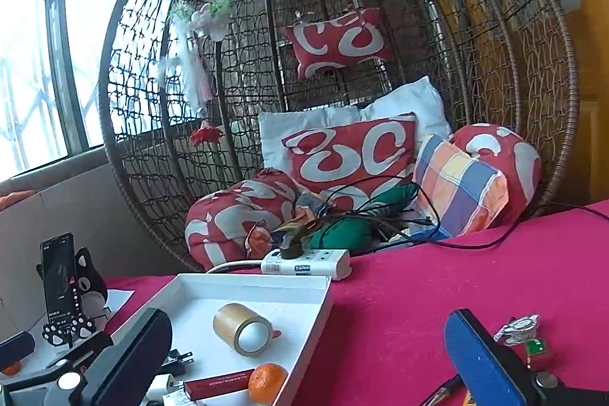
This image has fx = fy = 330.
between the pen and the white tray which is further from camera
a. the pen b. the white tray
b.
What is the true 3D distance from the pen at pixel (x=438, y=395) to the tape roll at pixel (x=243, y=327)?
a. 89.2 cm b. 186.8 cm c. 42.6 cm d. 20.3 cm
d.
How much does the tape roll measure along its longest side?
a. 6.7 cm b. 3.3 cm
a.
